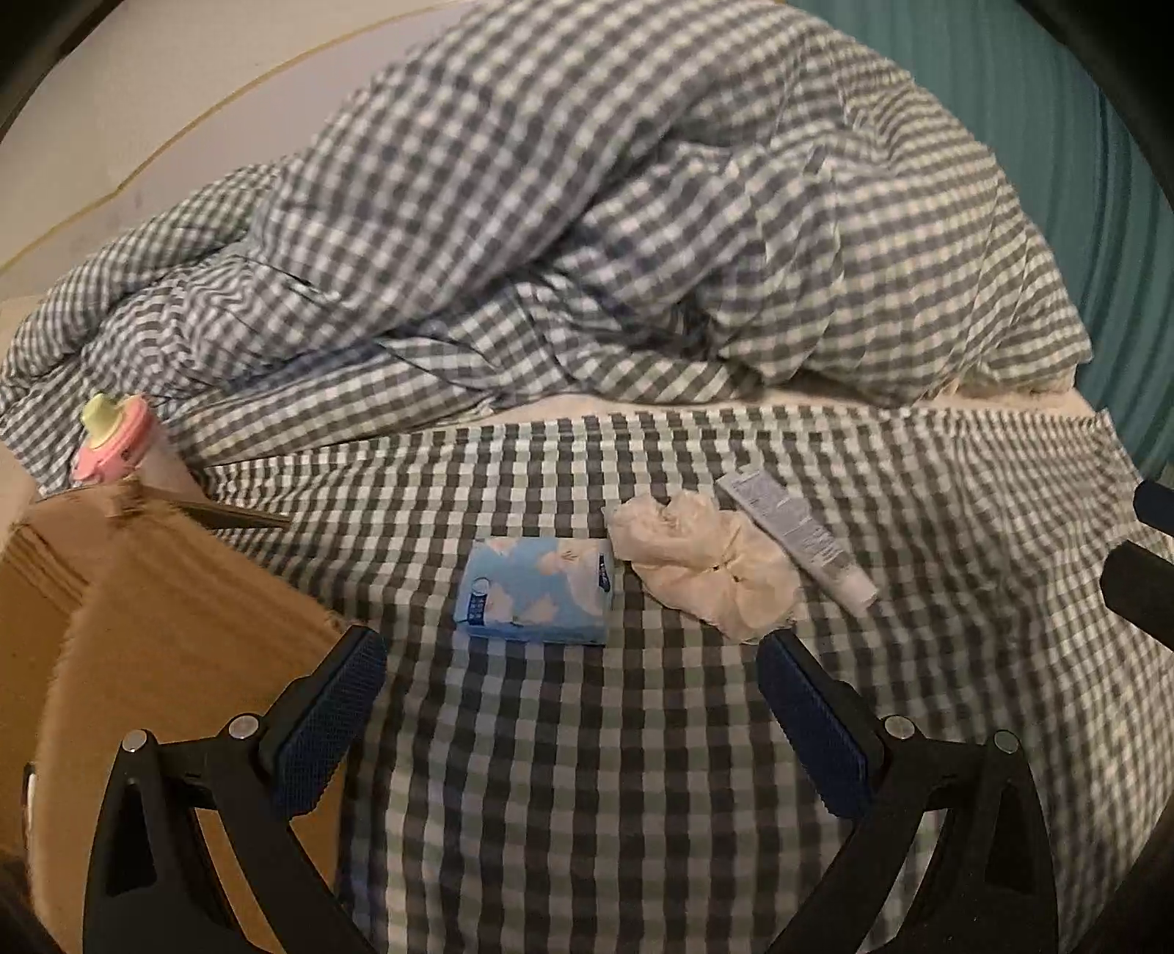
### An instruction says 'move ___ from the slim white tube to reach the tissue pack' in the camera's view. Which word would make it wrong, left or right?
right

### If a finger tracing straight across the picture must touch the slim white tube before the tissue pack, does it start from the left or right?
right

